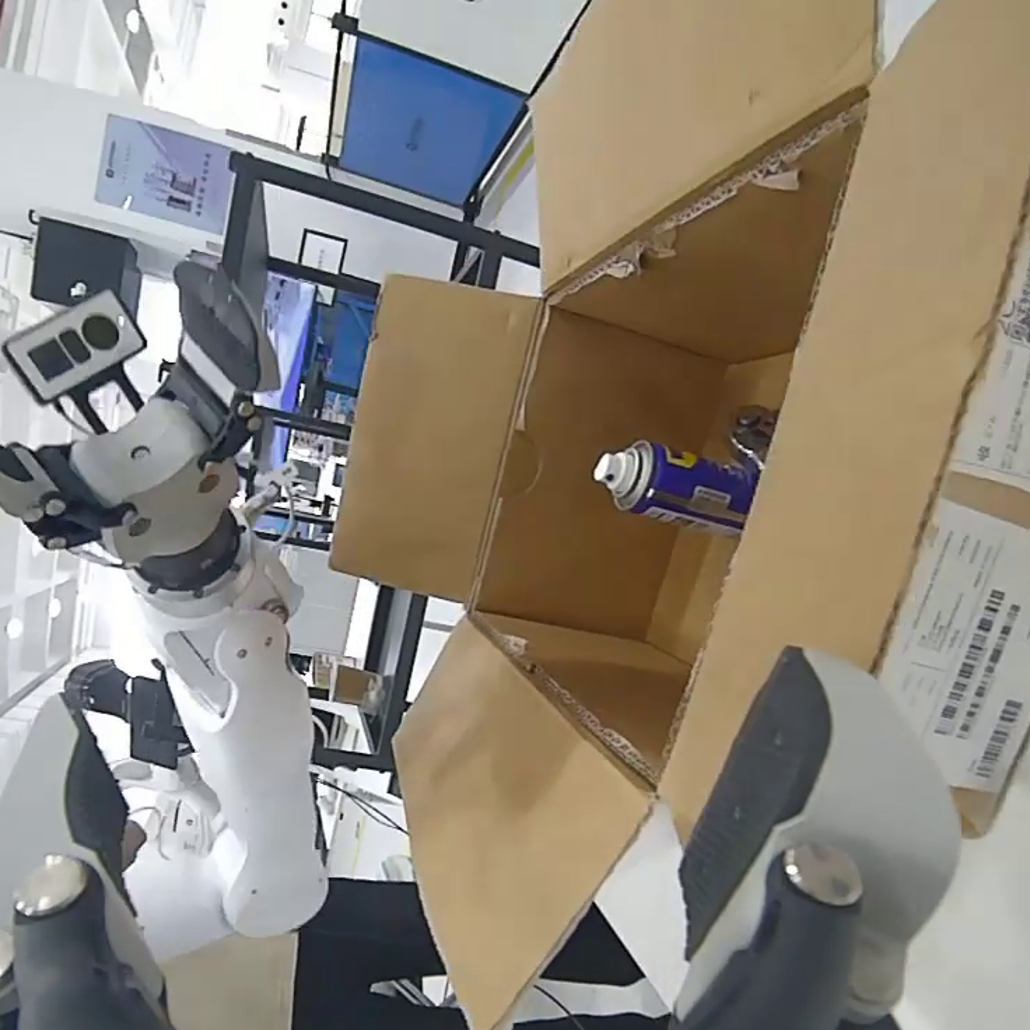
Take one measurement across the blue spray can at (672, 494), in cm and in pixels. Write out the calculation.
True size ≈ 4.0 cm
Edges: (667, 519), (681, 452)
Apparent size = √((681 − 667)² + (519 − 452)²) = 68 px
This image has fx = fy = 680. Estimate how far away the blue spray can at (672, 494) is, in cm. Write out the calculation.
Depth = focal length × true size ÷ apparent size = 680 × 4.0 ÷ 68 = 40.0 cm
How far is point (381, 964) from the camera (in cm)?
105.4
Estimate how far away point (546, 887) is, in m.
0.270
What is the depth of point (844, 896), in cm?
7.0
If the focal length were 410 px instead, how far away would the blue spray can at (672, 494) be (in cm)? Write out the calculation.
Depth = focal length × true size ÷ apparent size = 410 × 4.0 ÷ 68 = 24.1 cm
